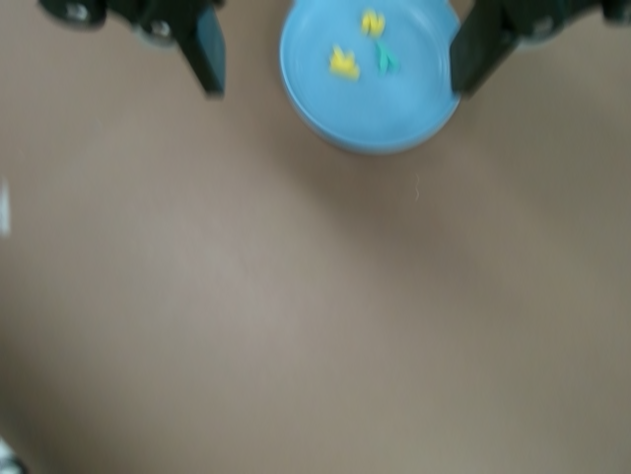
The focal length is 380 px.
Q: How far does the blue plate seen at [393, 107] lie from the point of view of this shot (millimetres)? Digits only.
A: 411
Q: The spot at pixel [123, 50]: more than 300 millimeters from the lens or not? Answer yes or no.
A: Yes
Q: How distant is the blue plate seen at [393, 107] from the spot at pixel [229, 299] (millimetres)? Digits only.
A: 269
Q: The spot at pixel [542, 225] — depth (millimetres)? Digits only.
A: 423
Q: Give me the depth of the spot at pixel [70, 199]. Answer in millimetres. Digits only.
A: 389
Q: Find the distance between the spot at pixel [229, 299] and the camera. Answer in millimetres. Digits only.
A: 393
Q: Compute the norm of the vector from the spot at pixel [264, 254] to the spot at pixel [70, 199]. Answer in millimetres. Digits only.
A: 207
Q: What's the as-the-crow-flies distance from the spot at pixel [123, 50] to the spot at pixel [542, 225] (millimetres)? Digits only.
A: 494
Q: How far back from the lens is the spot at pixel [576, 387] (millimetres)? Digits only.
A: 413
